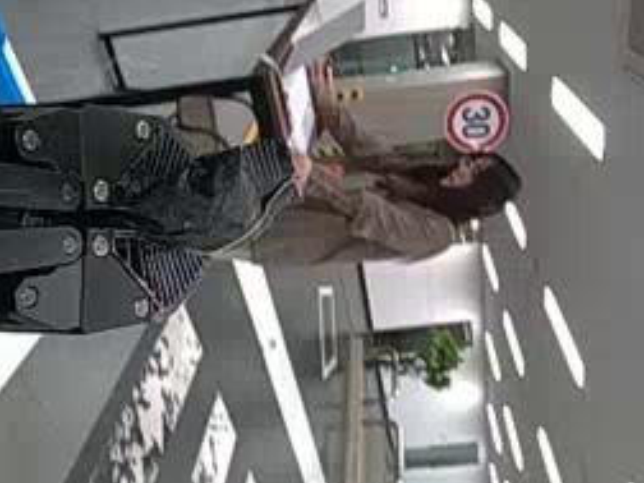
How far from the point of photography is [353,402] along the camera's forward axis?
316.85 inches

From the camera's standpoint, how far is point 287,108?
1371 mm

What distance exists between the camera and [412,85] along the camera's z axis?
5974 mm

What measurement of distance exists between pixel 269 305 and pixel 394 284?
5.938 meters

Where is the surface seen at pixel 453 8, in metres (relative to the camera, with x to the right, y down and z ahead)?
(1.933, -3.426, 7.833)

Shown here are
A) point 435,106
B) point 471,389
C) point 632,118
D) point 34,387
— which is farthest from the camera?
point 471,389

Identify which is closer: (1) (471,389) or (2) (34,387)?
(2) (34,387)

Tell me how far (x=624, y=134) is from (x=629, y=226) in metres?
0.655

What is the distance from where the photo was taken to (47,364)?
6.342ft

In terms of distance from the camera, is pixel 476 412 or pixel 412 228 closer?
pixel 412 228

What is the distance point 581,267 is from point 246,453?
3.305 meters

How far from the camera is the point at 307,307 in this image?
20.438 ft

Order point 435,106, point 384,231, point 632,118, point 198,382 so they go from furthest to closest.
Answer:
point 435,106, point 632,118, point 198,382, point 384,231

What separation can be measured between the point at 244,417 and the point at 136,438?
1416mm

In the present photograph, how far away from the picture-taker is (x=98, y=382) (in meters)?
2.204

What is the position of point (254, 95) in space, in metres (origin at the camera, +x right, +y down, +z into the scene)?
(-0.157, -0.346, 1.324)

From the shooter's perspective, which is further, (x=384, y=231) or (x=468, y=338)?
(x=468, y=338)

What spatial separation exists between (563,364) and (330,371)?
2868mm

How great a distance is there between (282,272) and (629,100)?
3265 millimetres

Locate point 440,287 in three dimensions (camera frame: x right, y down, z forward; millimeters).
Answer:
(2219, 852, 10191)

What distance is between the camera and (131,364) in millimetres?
2461

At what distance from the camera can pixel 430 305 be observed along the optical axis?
33.657 ft

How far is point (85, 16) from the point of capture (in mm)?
2803
